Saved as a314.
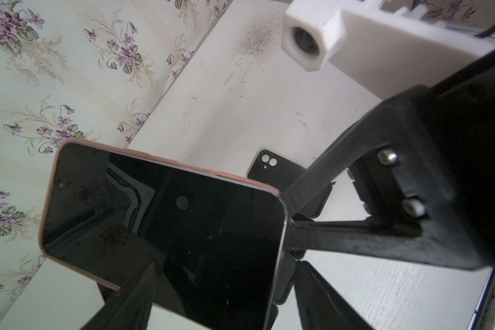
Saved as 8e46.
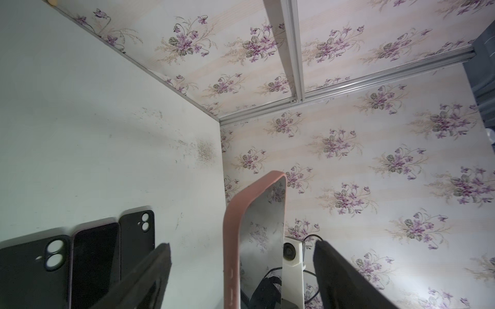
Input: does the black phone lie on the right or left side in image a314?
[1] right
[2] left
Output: [2]
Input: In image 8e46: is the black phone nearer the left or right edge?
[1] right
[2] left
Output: [2]
